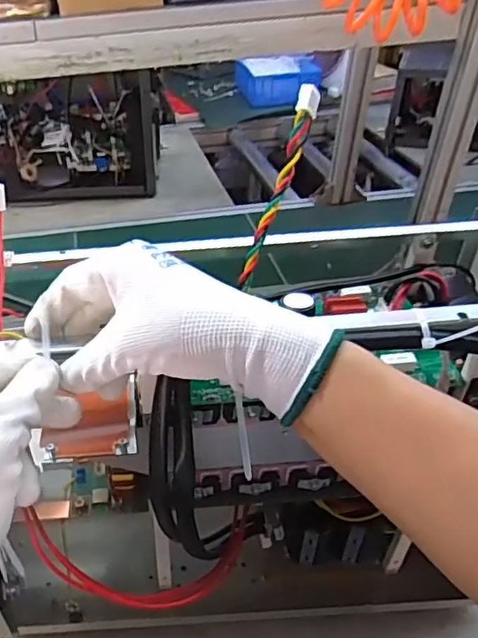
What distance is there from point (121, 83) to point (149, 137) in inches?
5.15

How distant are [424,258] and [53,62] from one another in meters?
0.55

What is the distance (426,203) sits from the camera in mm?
956

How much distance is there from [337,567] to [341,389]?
32.9cm

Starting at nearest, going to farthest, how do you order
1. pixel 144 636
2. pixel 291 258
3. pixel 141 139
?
pixel 144 636 < pixel 291 258 < pixel 141 139

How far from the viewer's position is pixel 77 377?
0.30 m

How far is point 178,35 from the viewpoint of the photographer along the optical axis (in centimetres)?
77.4

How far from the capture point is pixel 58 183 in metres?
1.37

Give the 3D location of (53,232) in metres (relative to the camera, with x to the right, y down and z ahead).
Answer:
(-0.401, -0.173, 1.174)

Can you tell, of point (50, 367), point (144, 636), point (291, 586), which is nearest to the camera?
point (50, 367)

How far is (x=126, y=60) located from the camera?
2.518ft

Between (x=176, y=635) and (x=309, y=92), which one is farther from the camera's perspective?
(x=176, y=635)

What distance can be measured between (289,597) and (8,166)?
1.20 m

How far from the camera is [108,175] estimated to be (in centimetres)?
136.9

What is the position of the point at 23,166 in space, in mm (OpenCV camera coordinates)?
(-526, -349, 1342)

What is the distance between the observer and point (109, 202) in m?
1.31

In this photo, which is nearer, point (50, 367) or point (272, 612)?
point (50, 367)

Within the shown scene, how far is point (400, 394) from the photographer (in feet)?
0.86

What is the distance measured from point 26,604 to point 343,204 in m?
1.08

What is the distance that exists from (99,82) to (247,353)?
119.1 cm

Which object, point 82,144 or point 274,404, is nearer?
point 274,404

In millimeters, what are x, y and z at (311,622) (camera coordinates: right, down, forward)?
(66, 287, 493)

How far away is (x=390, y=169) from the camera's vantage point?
1610 mm
